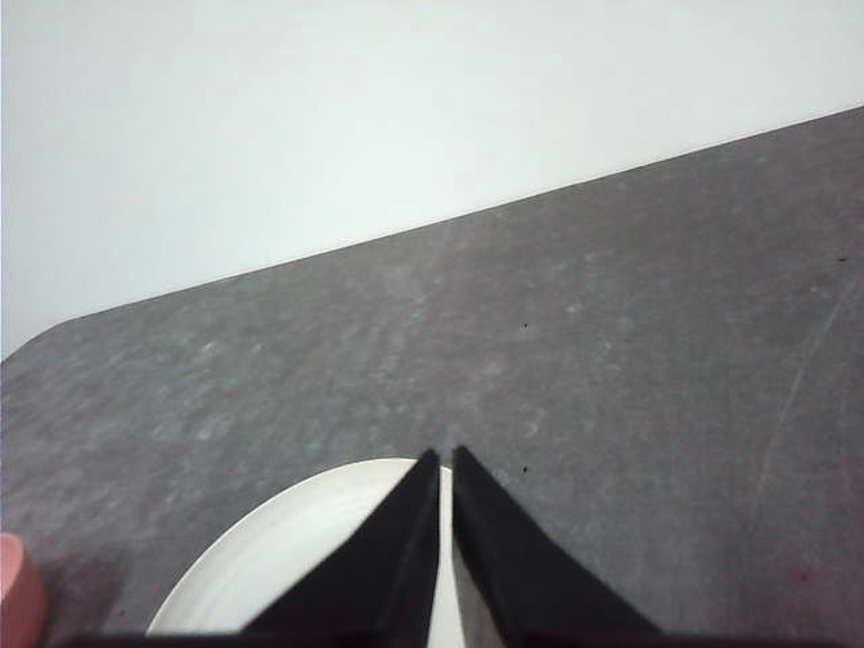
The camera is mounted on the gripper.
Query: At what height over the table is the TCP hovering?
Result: The drop is 175 mm.
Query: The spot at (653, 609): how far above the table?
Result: Its height is 0 mm.
